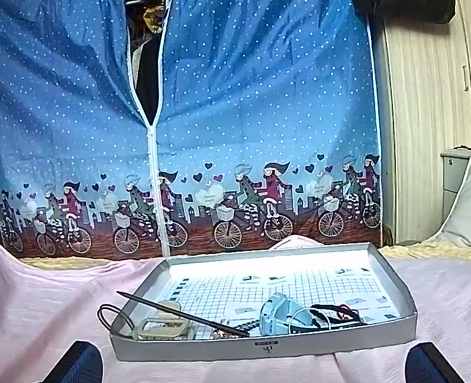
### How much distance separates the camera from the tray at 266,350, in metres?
0.35

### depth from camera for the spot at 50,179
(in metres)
1.25

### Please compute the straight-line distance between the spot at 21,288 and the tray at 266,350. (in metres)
0.48

